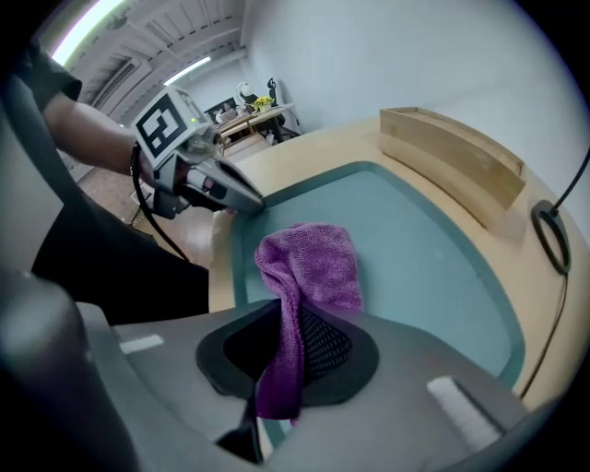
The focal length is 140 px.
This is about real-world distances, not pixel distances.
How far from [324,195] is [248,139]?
0.946 metres

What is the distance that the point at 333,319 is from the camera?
7.0 cm

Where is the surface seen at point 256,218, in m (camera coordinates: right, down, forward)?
(-0.055, -0.019, 0.200)

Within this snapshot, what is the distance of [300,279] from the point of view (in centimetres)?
10.4

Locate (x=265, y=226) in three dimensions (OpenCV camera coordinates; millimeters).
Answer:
(-38, -8, 187)

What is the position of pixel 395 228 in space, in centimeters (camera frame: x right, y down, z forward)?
(11.1, -0.4, 13.4)

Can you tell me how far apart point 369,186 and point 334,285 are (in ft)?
0.498

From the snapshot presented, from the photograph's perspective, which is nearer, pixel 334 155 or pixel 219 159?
pixel 219 159

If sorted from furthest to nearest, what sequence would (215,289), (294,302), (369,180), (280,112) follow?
(280,112)
(369,180)
(215,289)
(294,302)

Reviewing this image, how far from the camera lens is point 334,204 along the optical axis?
178mm

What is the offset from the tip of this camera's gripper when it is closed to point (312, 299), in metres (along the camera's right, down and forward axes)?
(0.021, -0.002, -0.008)

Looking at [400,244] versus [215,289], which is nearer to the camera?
[400,244]

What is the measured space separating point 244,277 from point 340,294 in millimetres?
104

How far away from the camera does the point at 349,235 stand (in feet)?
0.476

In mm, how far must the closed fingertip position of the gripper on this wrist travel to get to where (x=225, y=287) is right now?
89

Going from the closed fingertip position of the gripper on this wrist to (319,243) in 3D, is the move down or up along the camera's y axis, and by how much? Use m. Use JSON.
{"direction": "up", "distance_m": 0.044}

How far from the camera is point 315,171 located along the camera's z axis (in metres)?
0.235

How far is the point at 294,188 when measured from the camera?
20.1 cm

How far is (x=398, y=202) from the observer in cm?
15.0

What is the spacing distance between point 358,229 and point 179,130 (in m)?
0.214

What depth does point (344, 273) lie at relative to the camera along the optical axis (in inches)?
4.03

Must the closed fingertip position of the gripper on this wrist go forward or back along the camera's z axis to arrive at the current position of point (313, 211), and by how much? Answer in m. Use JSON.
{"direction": "forward", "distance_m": 0.073}

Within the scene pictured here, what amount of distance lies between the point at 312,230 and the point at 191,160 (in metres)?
0.144

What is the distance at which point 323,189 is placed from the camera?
0.655ft

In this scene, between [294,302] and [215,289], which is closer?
[294,302]

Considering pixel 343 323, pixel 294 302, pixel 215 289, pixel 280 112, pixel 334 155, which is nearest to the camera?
pixel 343 323

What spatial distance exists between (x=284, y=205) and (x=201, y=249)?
152.4 centimetres
